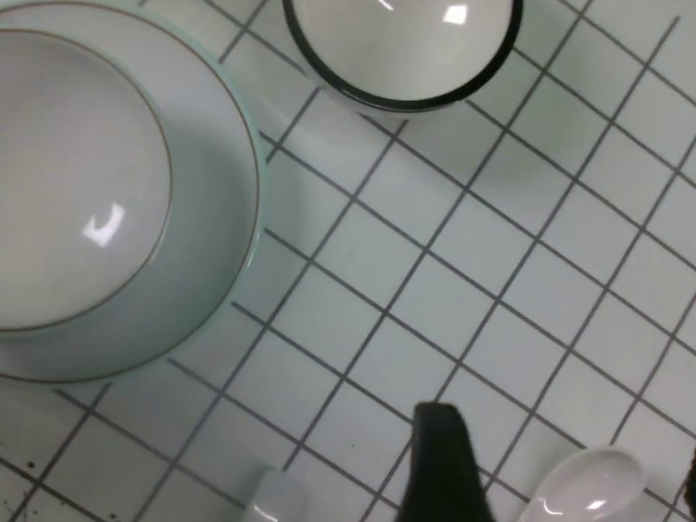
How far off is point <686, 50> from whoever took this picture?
Approx. 0.391 metres.
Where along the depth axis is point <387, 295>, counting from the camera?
Approx. 0.350 metres.
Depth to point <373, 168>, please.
Approx. 0.354 metres.
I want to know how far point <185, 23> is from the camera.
Approx. 0.341 metres.
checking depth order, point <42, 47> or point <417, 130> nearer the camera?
Point <42, 47>.
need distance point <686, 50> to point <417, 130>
Approx. 0.164 metres.
